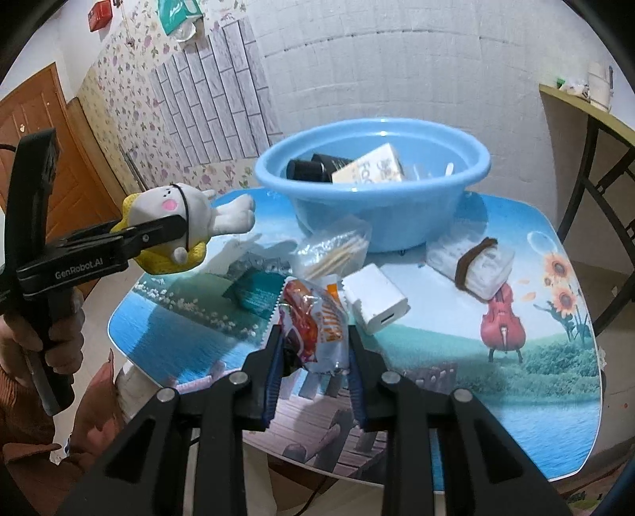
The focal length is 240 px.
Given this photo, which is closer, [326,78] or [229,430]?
[229,430]

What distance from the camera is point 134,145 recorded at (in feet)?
3.506

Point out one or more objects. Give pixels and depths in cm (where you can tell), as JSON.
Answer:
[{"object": "teal packet", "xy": [254, 292], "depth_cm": 23.6}, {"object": "white charger", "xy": [375, 300], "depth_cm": 17.4}, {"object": "table", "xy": [496, 397], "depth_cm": 11.7}, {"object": "orange snack packet", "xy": [316, 324], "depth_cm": 10.6}, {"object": "brown band", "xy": [464, 266]}]

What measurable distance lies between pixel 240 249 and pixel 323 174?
0.474 ft

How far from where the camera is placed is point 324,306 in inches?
4.24

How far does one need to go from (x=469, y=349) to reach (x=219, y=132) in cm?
110.1

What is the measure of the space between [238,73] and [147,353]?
2.985ft

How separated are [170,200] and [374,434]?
22.5 centimetres

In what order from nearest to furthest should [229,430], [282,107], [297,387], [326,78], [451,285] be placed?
1. [229,430]
2. [297,387]
3. [451,285]
4. [326,78]
5. [282,107]

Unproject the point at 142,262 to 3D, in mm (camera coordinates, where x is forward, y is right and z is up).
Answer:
(147, -127, 4)

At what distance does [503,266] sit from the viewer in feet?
0.527

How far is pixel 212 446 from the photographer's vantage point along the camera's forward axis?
0.145 feet

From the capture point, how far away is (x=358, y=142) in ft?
1.079

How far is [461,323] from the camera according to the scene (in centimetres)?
16.8

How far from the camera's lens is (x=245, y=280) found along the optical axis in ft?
0.817

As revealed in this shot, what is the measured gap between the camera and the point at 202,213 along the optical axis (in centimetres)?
18.2

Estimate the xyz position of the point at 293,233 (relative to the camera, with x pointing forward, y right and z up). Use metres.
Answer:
(0.299, -0.027, 0.042)

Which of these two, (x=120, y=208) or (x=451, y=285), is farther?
(x=120, y=208)
